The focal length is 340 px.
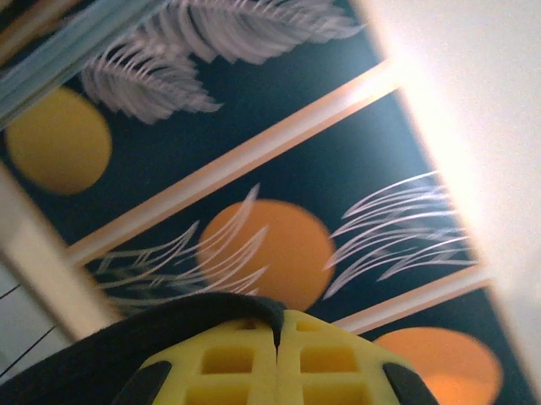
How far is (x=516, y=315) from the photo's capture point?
555mm

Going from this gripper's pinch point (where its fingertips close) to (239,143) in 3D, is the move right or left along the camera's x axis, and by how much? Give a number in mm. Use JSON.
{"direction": "left", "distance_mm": 46}

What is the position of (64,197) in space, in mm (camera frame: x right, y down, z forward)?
(-347, -13, 564)

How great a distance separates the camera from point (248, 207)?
53.9cm

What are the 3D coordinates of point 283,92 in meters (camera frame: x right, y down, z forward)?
(0.021, -0.161, 0.479)

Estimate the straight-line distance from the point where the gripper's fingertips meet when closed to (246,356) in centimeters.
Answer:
2.3

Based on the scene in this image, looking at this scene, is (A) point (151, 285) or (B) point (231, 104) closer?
(B) point (231, 104)

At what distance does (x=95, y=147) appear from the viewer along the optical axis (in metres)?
0.533

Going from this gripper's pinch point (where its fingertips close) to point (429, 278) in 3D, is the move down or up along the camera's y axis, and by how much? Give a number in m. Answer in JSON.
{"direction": "down", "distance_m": 0.087}

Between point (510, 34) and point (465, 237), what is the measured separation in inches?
11.31

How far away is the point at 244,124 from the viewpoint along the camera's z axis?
49.9 centimetres

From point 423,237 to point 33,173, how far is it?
648 millimetres

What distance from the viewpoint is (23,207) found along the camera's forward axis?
57.5 centimetres

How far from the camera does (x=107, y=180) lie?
548mm

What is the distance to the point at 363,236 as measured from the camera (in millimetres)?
536

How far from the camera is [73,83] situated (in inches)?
19.85

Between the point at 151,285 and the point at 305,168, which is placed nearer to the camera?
the point at 305,168

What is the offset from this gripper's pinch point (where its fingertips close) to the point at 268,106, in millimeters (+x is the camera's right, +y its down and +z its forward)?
(-2, -177, 394)

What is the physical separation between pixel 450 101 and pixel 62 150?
595 mm

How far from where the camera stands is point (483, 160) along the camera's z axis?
0.481 m

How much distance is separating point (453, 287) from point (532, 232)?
14.2 cm

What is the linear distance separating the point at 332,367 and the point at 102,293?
0.648 metres

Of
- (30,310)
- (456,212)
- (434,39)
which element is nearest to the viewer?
(434,39)

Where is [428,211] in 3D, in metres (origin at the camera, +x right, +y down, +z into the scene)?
(0.245, 0.010, 0.512)

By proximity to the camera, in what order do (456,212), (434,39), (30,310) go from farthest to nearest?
(30,310)
(456,212)
(434,39)

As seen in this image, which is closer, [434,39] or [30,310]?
[434,39]

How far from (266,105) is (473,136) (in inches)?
11.78
